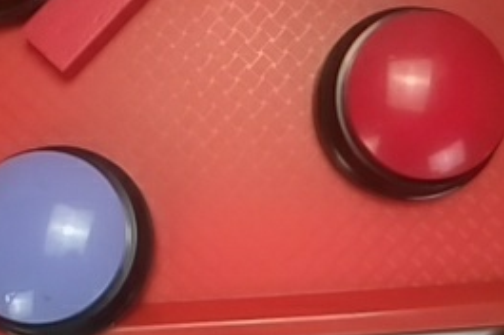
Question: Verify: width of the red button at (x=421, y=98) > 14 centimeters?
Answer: no

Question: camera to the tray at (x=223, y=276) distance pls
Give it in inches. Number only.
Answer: 11.5

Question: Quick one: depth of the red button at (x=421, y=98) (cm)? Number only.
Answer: 26.2

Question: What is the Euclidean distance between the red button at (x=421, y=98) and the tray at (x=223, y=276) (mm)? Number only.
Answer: 118

